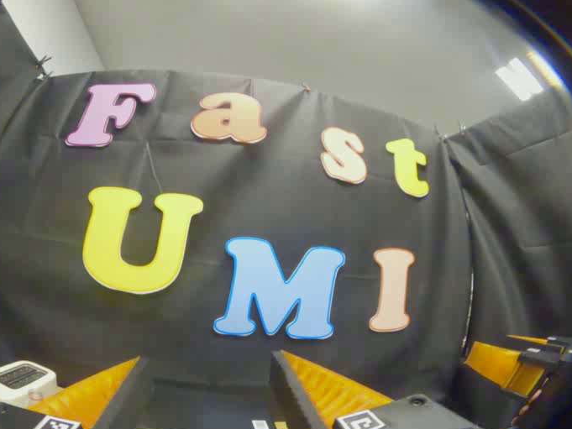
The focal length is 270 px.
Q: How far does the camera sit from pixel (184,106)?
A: 82.9cm
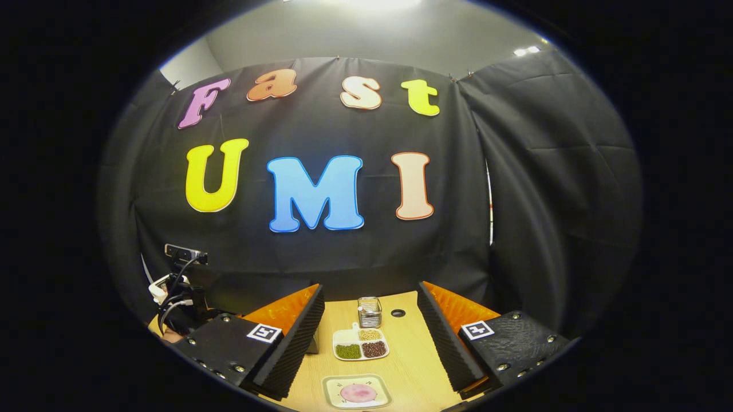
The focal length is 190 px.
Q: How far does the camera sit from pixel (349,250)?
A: 67.4cm
